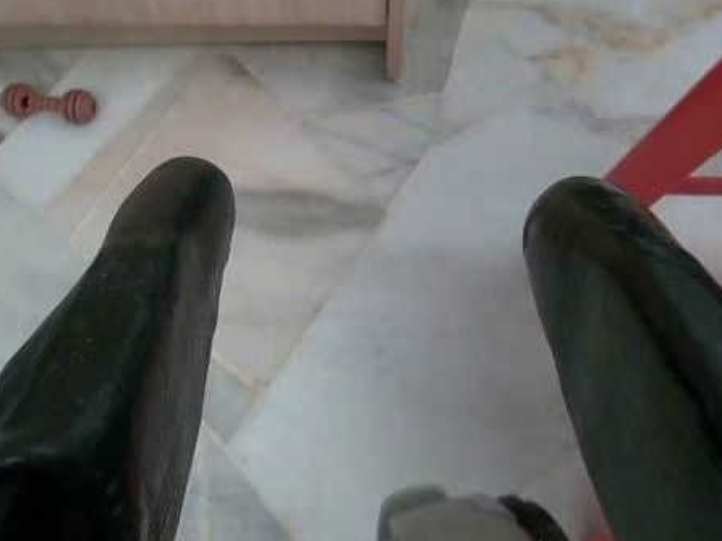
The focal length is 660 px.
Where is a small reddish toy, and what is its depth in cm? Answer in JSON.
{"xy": [21, 101], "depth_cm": 79.0}
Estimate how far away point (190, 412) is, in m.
0.08
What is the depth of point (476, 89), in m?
0.80
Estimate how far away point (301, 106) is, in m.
0.80
